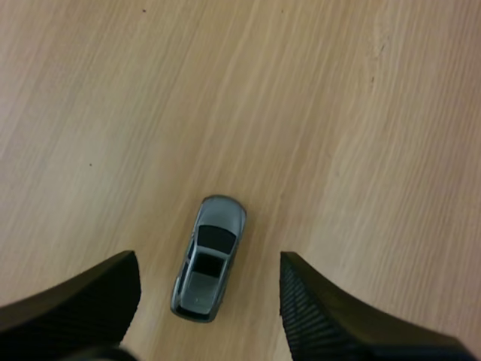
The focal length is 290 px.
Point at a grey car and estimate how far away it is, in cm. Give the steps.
Pixel: (201, 281)
Edge pixels: (189, 318), (227, 197)
Size in pixels = sqrt((227 - 189)^2 + (318 - 197)^2) = 127 px
Real size: about 6.7 cm
Distance from the camera = focal length * real size / size in pixels = 290 * 6.7 / 127 = 15.3 cm
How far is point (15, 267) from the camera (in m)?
0.164
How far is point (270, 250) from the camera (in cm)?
17.5
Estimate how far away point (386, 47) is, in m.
0.191
